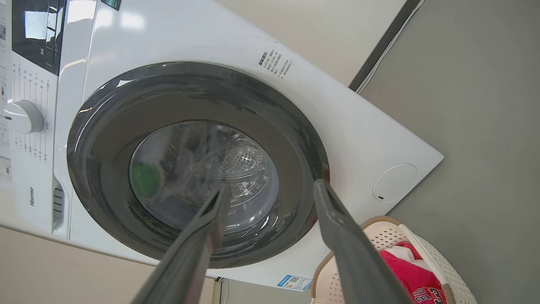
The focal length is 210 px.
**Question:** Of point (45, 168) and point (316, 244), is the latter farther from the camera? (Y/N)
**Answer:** Y

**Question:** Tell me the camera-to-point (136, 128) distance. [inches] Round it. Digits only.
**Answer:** 13

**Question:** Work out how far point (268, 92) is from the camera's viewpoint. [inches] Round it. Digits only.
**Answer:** 12

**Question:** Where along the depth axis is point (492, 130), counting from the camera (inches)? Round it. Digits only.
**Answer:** 16

